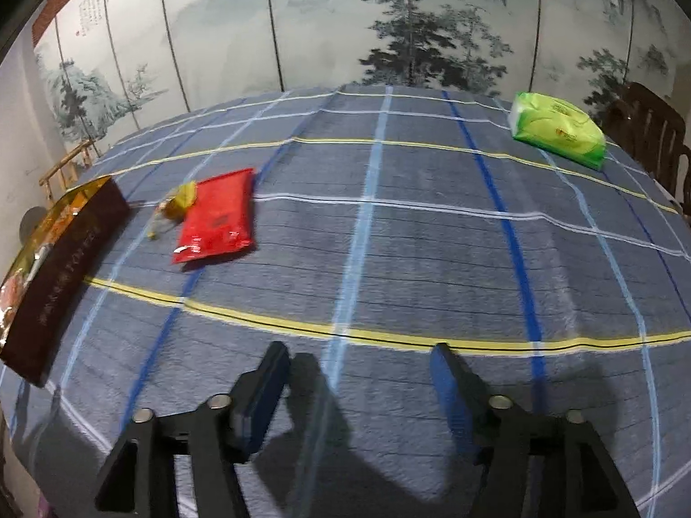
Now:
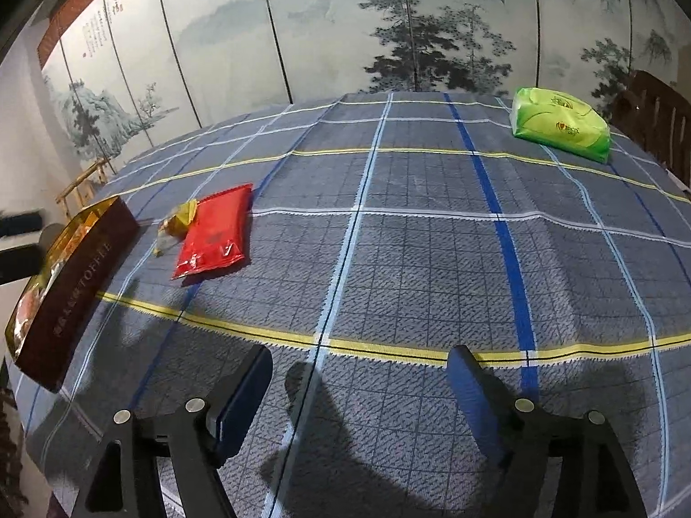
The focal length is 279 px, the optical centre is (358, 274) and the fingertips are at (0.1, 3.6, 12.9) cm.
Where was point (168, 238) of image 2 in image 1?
[164, 221]
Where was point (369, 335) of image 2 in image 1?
[388, 325]
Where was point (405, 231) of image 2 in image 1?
[416, 224]
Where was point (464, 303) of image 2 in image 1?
[477, 295]
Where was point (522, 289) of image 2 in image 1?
[528, 285]
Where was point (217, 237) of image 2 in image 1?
[221, 221]
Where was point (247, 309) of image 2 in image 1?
[257, 297]
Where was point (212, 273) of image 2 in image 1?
[215, 259]
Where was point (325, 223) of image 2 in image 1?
[335, 211]
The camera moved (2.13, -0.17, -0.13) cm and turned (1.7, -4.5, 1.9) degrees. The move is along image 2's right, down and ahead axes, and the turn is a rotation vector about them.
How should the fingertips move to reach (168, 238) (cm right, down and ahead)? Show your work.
In image 1: (164, 221)
Lens distortion: significant, but it mostly cancels in the depth
Without the rotation = (164, 221) rotated by (-1.7, 4.5, -1.9) degrees = (194, 238)
Shift in x = 194 - 168 = 26 px
Pixels from centre = 194 - 358 = -164 px
Depth = (focal length · move right - pixels from centre · move ahead) / shift = (279 · 2.13 - (-164) · (-0.13)) / 26 = (594.27 - 21.32) / 26 = 572.95 / 26 = 22.0 cm
Right of the camera ≈ -18.2 cm
Down from the camera ≈ -3.4 cm
Offset = (right, down, depth) - fingertips = (-18.2, -3.4, 22.0) - (0.1, 3.6, 12.9) = (-18.3, -7.0, 9.1) cm
If I closed now, would that point be between the fingertips? no
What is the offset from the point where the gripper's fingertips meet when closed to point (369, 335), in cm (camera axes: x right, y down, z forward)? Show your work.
In image 1: (388, 325)
Lens distortion: small
Without the rotation = (388, 325) rotated by (-1.7, 4.5, -1.9) degrees = (412, 333)
Shift in x = 412 - 369 = 43 px
Pixels from centre = 412 - 358 = 54 px
Depth = (focal length · move right - pixels from centre · move ahead) / shift = (279 · 2.13 - 54 · (-0.13)) / 43 = (594.27 - (-7.02)) / 43 = 601.29 / 43 = 14.0 cm
Right of the camera = (x - centre x) · depth / focal length = (369 - 358) · 14.0 / 279 = 0.6 cm
Down from the camera = (y - centre y) · depth / focal length = (335 - 274) · 14.0 / 279 = 3.1 cm
Offset = (right, down, depth) - fingertips = (0.6, 3.1, 14.0) - (0.1, 3.6, 12.9) = (0.5, -0.5, 1.1) cm
If I closed now, would that point be between the fingertips? maybe
